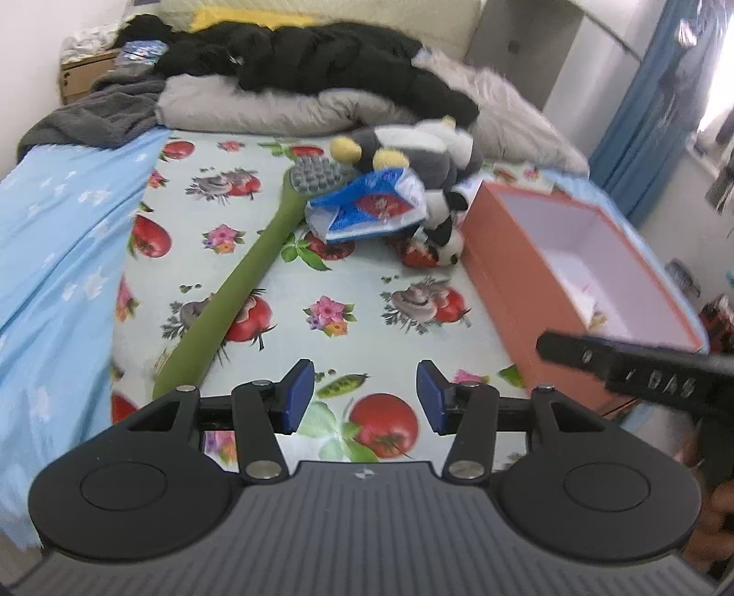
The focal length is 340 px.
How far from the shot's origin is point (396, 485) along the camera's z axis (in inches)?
2.19

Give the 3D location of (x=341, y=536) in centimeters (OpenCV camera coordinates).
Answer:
(-0.4, 3.9, 4.3)

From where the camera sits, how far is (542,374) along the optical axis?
350 mm

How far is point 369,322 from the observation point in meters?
0.401

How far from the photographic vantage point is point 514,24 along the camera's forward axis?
5.343 feet

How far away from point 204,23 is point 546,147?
1650mm

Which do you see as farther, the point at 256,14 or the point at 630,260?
the point at 256,14

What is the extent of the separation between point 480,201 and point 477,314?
16.6cm

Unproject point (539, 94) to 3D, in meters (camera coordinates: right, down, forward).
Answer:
(1.112, -1.245, 1.747)

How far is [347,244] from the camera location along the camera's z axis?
482 mm

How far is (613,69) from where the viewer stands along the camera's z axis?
1508 mm

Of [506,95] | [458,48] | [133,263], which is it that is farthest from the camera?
[458,48]

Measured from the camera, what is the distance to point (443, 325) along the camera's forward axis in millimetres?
422

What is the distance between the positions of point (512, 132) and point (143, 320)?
981 mm

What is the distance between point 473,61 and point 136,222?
7.431ft

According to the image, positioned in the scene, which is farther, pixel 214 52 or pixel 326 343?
pixel 214 52

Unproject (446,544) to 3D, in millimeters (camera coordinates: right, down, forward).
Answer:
(12, 39, 41)

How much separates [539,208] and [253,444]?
1.915 ft

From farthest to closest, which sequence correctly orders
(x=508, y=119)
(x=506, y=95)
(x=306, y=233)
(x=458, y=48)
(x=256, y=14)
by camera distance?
(x=458, y=48)
(x=256, y=14)
(x=506, y=95)
(x=508, y=119)
(x=306, y=233)

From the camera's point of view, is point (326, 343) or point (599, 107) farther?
point (599, 107)

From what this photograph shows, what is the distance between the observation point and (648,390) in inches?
4.03

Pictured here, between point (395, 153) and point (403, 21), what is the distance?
1.725 m

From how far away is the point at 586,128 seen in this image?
1.896 metres
